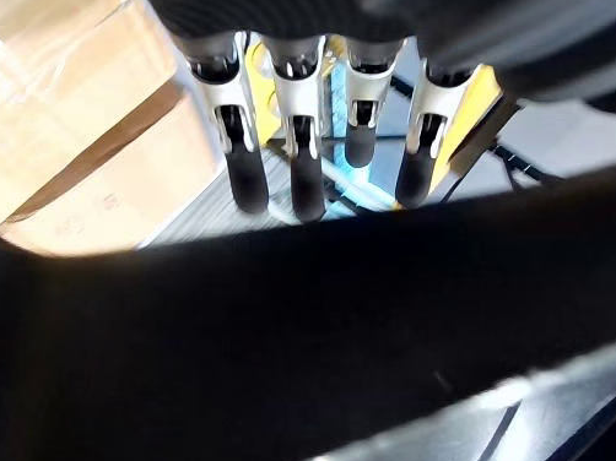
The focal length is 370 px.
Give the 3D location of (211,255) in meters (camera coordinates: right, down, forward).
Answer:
(-0.018, 0.005, 0.070)

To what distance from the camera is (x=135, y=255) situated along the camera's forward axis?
0.232ft

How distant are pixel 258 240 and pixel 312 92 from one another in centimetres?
8.0

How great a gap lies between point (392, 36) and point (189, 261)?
2.11 inches

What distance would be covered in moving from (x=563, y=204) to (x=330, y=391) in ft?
0.20

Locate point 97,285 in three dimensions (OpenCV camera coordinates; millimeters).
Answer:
(-36, 10, 68)

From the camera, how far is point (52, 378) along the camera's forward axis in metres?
0.06

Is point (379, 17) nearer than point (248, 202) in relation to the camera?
Yes

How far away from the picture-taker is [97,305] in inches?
2.59

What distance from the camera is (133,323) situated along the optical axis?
0.06m

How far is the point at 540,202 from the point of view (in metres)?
0.07

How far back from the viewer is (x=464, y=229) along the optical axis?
0.239ft

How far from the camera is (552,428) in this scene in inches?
5.31

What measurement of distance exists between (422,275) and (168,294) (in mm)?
46

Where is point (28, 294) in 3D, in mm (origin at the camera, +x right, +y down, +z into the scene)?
(-44, 11, 64)

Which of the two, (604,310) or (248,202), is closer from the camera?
(604,310)

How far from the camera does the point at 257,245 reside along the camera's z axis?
0.07 meters

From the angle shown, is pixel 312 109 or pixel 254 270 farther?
pixel 312 109

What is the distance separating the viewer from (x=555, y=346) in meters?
0.06

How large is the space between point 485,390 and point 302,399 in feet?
0.11
